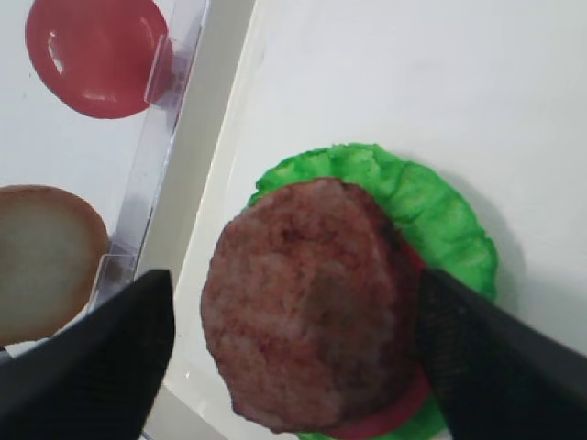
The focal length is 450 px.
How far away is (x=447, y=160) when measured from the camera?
17.9 cm

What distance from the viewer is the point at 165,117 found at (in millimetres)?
249

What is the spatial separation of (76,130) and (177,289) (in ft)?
0.582

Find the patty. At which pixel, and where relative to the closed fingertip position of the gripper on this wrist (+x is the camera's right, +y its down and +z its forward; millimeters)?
(303,313), offset (3, 13, 35)

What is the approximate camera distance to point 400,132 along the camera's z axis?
0.630ft

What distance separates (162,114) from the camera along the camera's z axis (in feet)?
0.819

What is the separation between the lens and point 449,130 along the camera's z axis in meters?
0.180

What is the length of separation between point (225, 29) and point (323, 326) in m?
0.172

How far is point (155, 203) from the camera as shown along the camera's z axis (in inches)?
9.70

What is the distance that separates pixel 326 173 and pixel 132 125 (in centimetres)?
18.8

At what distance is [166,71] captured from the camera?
255 mm

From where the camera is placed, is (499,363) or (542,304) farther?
(542,304)

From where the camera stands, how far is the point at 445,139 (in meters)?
0.181

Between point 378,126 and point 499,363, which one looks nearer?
point 499,363

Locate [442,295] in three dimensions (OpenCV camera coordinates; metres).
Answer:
(0.034, 0.021, 0.103)

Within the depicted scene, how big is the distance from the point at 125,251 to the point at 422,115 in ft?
0.588

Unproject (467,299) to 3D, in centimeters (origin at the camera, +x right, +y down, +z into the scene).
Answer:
(3.8, 2.1, 9.9)

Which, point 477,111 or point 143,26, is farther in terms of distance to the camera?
point 143,26
